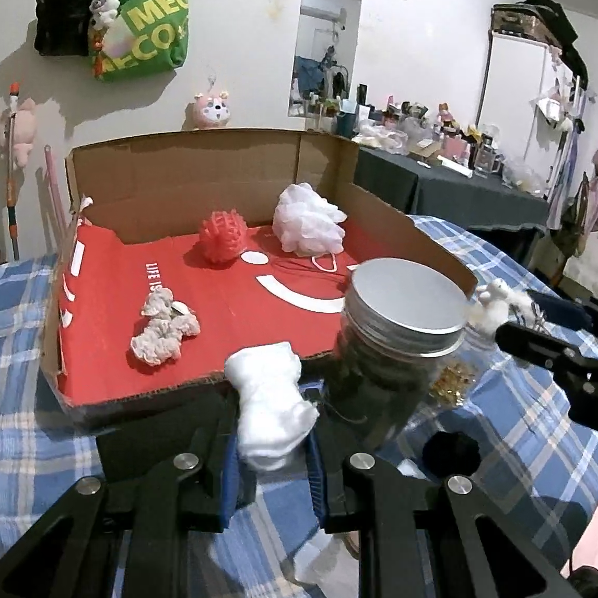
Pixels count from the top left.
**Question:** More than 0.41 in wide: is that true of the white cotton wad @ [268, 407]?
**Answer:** Yes

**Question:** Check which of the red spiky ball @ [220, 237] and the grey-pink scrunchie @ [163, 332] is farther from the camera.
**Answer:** red spiky ball

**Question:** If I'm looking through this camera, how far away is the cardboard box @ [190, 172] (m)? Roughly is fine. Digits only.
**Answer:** 0.35

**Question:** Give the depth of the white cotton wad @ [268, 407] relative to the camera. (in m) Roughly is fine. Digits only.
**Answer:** 0.10

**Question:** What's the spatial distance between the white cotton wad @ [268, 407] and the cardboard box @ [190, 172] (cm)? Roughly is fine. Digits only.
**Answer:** 34

